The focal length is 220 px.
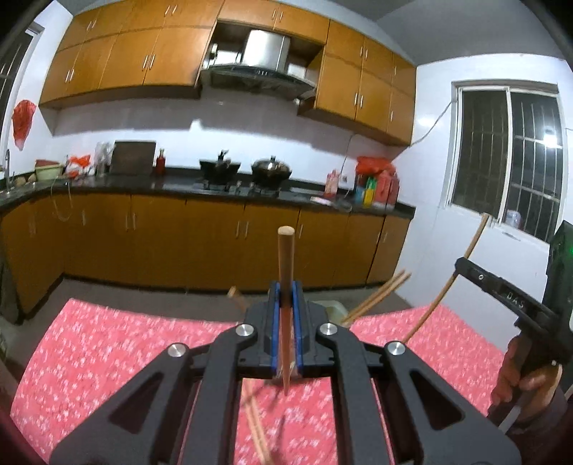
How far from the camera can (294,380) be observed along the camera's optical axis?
341mm

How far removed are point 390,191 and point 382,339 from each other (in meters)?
1.806

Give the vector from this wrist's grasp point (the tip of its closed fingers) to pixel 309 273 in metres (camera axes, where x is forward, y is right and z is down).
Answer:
(1.582, 0.191, 0.281)

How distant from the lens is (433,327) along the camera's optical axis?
0.539 meters

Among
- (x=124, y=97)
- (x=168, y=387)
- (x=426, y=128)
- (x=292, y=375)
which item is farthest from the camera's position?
(x=426, y=128)

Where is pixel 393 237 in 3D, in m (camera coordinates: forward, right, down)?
(1.868, 0.991, 0.039)

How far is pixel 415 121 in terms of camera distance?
5.769ft

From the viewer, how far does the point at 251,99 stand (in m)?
1.654

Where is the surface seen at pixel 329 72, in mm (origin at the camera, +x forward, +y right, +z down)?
(1410, 352, -1301)

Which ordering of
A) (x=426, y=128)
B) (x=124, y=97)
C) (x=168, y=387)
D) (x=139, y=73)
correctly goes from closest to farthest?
(x=168, y=387) < (x=139, y=73) < (x=124, y=97) < (x=426, y=128)

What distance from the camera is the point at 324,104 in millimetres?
1500

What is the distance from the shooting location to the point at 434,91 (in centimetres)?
145.4

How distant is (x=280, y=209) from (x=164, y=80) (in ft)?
4.175

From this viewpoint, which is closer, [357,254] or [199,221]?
[199,221]

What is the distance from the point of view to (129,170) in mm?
1451

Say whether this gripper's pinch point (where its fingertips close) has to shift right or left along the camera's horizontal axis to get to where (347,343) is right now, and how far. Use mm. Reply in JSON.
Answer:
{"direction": "right", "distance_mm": 22}

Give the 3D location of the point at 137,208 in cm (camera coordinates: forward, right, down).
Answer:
(115.2, -93.0, -15.8)

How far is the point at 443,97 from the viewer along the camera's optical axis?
1.381m

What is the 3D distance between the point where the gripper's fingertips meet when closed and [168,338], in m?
0.382

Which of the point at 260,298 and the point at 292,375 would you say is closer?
the point at 292,375

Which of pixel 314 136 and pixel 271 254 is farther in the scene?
pixel 314 136

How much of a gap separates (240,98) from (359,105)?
102.4 cm

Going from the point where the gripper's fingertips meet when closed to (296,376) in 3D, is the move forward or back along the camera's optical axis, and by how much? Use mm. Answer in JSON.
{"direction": "forward", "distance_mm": 203}

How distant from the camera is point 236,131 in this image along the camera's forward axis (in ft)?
5.612

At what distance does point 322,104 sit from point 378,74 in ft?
2.420

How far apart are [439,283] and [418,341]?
4.672 ft

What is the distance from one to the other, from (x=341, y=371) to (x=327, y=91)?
73.06 inches
